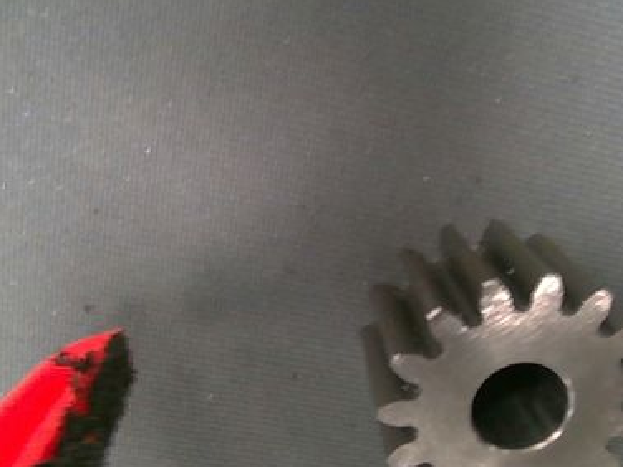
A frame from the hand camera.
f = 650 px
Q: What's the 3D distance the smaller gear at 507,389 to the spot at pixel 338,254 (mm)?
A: 37
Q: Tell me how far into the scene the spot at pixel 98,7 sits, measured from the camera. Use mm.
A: 100
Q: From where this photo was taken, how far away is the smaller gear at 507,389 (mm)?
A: 108
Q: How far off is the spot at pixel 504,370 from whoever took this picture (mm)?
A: 110
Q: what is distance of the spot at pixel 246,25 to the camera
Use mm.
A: 101
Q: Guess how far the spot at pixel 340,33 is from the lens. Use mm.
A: 102
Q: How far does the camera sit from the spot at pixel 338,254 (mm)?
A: 114
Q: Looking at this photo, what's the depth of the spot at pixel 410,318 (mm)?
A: 106
